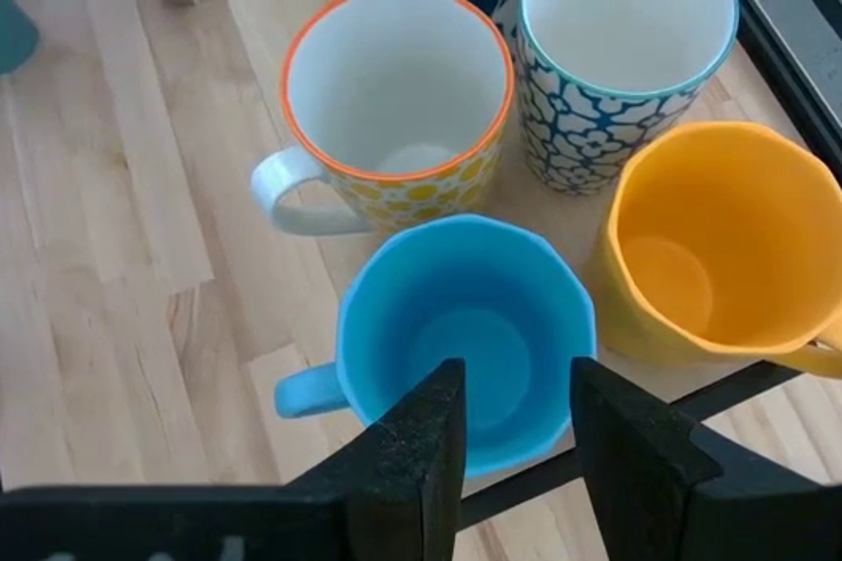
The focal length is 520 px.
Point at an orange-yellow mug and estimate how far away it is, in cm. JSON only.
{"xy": [733, 238], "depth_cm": 23.8}
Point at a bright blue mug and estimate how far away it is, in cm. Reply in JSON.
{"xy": [465, 339], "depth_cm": 25.9}
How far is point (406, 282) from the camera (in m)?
0.210
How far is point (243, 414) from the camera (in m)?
0.406
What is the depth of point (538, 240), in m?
0.185
